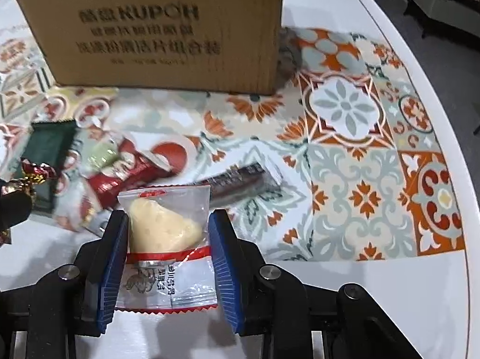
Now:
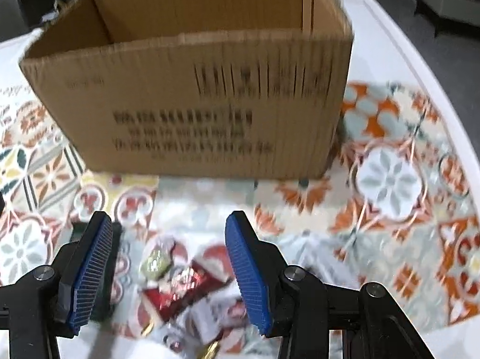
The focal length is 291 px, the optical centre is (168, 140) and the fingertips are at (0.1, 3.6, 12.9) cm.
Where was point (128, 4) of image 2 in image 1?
out of view
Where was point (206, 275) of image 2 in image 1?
[150, 164]
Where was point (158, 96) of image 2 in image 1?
out of view
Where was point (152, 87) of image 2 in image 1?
out of view
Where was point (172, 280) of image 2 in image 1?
[116, 164]
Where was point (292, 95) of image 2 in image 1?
out of view
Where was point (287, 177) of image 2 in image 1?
[238, 91]
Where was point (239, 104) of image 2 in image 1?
out of view
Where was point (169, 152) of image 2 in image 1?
[126, 54]
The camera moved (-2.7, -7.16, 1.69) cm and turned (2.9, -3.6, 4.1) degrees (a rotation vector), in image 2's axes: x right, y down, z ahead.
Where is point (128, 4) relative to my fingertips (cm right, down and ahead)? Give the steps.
Match in image 1: out of view, so can't triangulate
Depth ~ 28.6 cm
Right of the camera ~ -4.3 cm
Down from the camera ~ -14.6 cm
From the fingertips = (right, down, depth) - fingertips = (-4.3, -14.6, 28.6) - (0.1, 3.6, 12.9) = (-4.4, -18.2, 15.7) cm
Would closing now pinch that exact spot? no
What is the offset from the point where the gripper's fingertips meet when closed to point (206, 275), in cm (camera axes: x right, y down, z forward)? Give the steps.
Match in image 1: (150, 164)
Lens distortion: too large to triangulate
Depth ~ 19.6 cm
Right of the camera ~ 2.8 cm
Down from the camera ~ 10.0 cm
From the fingertips = (right, down, depth) - fingertips = (2.8, 10.0, 19.6) - (0.1, 3.6, 12.9) = (2.7, 6.4, 6.7) cm
Would closing now pinch that exact spot? no
